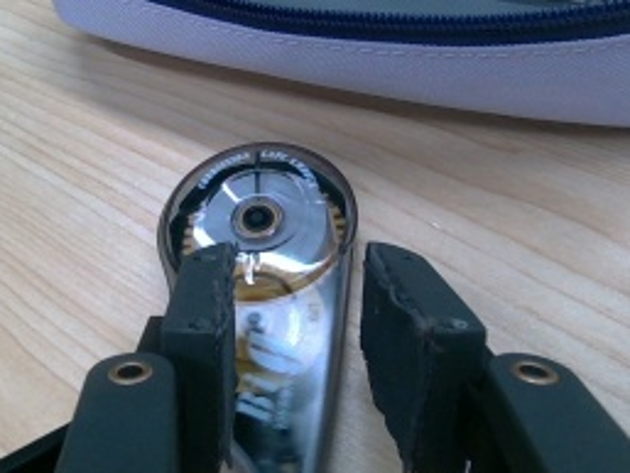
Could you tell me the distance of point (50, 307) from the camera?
13.5 cm

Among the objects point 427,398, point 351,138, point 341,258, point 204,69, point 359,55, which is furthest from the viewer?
point 204,69

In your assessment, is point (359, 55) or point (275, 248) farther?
point (359, 55)

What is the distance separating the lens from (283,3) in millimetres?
188

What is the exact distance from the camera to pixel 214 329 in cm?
7.1

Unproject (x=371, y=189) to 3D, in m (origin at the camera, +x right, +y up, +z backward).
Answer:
(0.015, 0.013, -0.150)

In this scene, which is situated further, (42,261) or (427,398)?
(42,261)

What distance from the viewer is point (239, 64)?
156 millimetres

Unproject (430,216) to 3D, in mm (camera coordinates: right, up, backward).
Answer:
(29, 5, -143)

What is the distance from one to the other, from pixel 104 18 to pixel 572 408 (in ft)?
0.533

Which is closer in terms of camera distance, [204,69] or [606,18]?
[606,18]

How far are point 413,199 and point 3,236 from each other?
0.119 metres

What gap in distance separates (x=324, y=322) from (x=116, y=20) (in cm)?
12.1

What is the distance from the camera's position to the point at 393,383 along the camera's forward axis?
83mm

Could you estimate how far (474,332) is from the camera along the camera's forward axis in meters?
0.072

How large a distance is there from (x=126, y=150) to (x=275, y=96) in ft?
0.168

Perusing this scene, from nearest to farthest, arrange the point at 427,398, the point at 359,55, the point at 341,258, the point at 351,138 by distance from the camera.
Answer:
1. the point at 427,398
2. the point at 341,258
3. the point at 359,55
4. the point at 351,138

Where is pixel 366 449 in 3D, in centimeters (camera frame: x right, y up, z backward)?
(1.0, -4.4, -11.0)

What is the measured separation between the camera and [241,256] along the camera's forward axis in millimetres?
109

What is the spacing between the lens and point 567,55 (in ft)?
0.402

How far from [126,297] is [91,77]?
0.098 metres

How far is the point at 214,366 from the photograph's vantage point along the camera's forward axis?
0.233ft

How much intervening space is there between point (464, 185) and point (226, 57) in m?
0.076
